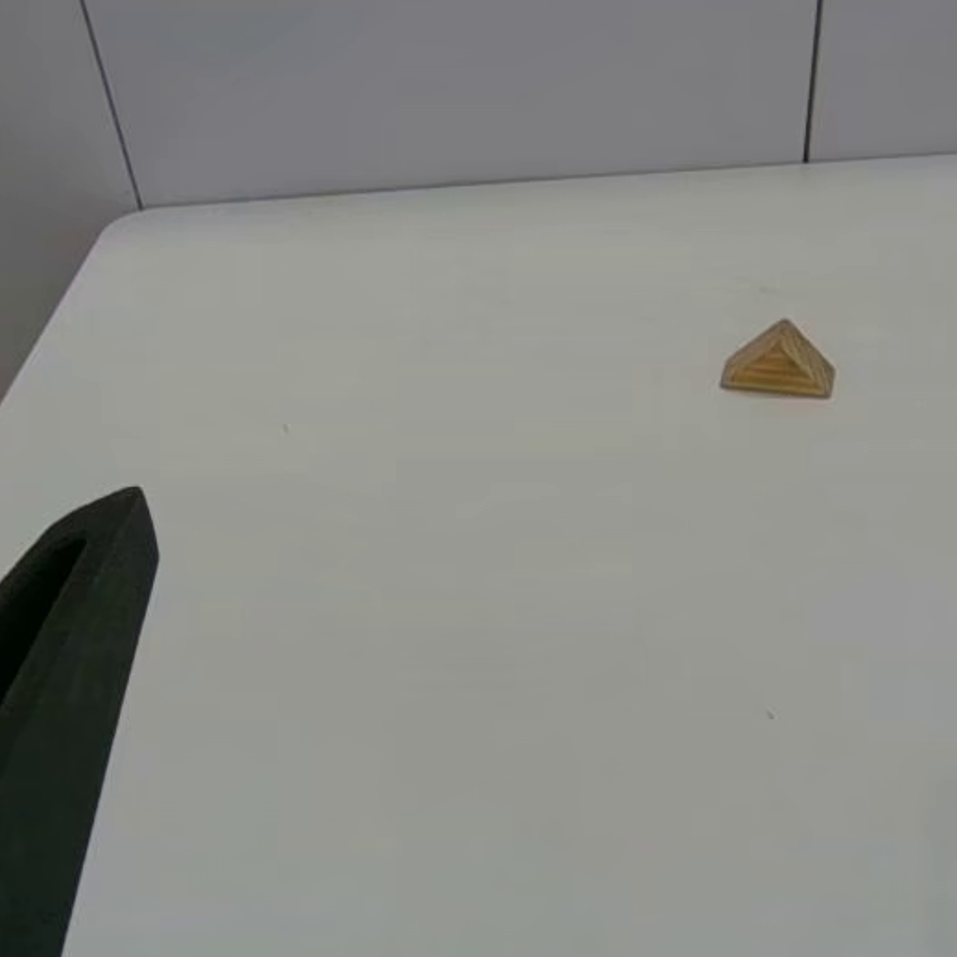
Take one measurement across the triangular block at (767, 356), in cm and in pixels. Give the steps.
Physical span: about 4.2 cm
Opposite edges: (732, 354), (828, 361)
Span in the image = sqrt((828 - 732)^2 + (361 - 354)^2) = 96 px
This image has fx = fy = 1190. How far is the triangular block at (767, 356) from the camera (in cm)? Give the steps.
Depth = focal length * physical span / span in the image = 1190 * 4.2 / 96 = 52.1 cm
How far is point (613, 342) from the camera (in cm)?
56.5
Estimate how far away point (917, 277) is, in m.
0.59
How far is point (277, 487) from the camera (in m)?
0.49
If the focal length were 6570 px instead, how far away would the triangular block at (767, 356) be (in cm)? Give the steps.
Depth = focal length * physical span / span in the image = 6570 * 4.2 / 96 = 287.4 cm
